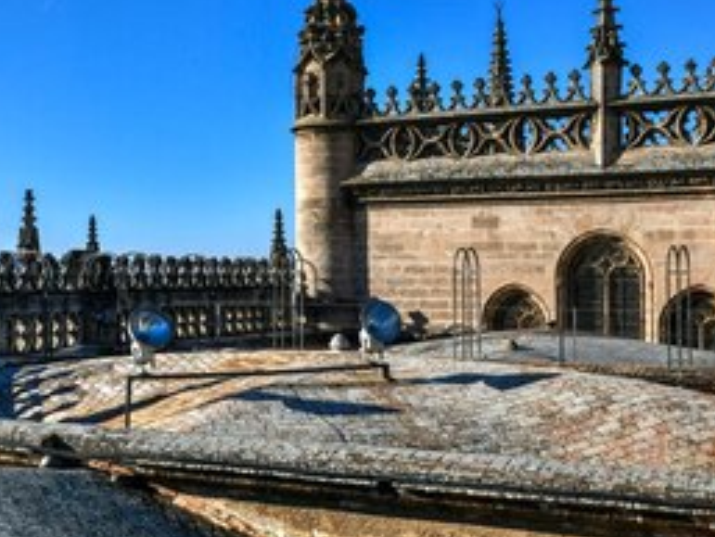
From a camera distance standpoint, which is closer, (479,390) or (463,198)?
(479,390)

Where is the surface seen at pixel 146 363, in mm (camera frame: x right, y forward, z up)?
(-2427, 12190, -1084)

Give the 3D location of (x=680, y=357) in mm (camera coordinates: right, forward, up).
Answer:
(4868, 17058, -1358)

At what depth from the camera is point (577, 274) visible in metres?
23.4

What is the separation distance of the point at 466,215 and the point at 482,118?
2273 millimetres

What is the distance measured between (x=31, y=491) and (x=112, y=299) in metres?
12.7

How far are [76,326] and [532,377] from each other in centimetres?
913

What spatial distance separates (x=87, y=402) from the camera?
12.1 meters

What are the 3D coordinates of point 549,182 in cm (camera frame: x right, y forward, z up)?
(395, 2309, 180)

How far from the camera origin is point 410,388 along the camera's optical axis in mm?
11499

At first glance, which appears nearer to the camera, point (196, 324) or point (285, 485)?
point (285, 485)

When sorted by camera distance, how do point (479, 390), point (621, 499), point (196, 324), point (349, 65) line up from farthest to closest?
point (349, 65)
point (196, 324)
point (479, 390)
point (621, 499)

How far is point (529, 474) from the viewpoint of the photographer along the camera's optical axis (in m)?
6.69

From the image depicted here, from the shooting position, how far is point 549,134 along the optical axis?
78.4 feet

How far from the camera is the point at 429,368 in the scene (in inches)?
502

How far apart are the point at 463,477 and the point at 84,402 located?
21.3 feet

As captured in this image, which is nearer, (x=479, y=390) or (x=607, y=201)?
(x=479, y=390)

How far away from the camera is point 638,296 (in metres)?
22.8

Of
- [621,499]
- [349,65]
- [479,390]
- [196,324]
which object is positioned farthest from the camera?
[349,65]

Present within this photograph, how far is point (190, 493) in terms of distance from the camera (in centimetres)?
754

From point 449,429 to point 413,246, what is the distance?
1464cm

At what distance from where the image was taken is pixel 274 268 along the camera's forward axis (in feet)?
83.5

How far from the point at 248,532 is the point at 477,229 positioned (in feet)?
56.1
